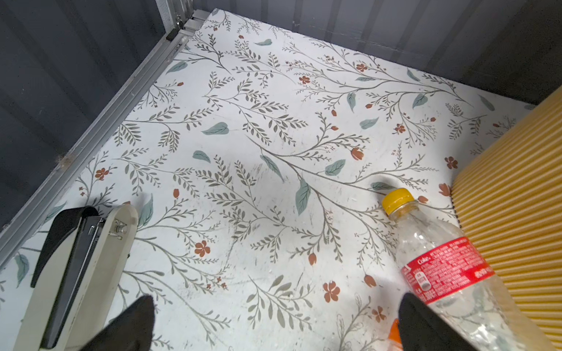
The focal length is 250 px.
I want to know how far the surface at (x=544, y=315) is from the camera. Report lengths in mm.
Roughly 202 millimeters

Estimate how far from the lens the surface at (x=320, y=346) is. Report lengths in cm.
Roughly 21.5 centimeters

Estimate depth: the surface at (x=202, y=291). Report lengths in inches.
Roughly 8.8 inches

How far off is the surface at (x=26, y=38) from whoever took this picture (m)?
Roughly 0.241 meters

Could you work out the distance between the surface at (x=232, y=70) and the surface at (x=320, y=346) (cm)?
Roughly 32.2 centimeters

